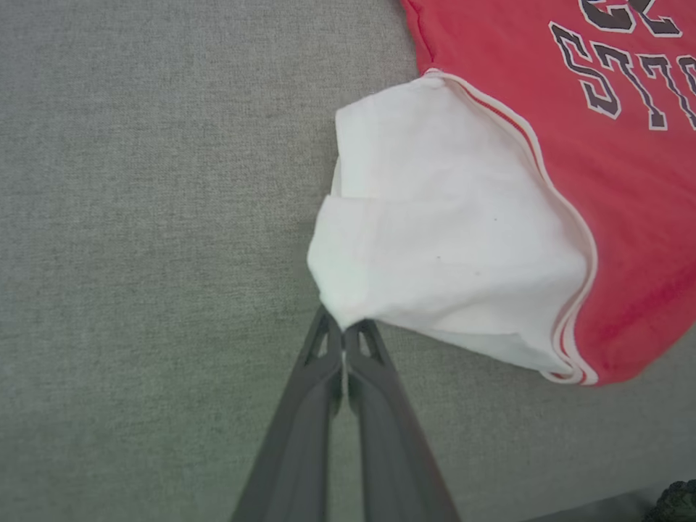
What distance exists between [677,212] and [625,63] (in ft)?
0.333

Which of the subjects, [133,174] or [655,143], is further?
[655,143]

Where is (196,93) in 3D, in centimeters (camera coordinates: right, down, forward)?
(-7.0, -7.8, 16.1)

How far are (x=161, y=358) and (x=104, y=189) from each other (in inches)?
2.89

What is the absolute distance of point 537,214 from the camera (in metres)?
0.140

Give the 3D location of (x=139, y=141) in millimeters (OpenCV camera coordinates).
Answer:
(-90, -52, 151)

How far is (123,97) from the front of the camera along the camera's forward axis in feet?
0.517

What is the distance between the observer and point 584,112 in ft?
0.591

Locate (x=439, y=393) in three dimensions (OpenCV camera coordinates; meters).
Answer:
(0.037, 0.053, 0.144)

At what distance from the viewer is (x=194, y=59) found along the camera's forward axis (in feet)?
0.547

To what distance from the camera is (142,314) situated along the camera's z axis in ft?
0.444

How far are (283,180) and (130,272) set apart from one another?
0.071 m

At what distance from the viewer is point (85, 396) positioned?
0.128 m

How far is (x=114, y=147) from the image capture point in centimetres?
15.0

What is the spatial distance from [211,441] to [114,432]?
35 mm

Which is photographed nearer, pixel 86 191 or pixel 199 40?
pixel 86 191

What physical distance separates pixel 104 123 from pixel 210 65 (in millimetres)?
55

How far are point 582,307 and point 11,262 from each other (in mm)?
224

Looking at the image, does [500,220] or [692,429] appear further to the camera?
[692,429]

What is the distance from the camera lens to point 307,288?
0.145 meters

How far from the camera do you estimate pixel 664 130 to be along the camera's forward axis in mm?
185
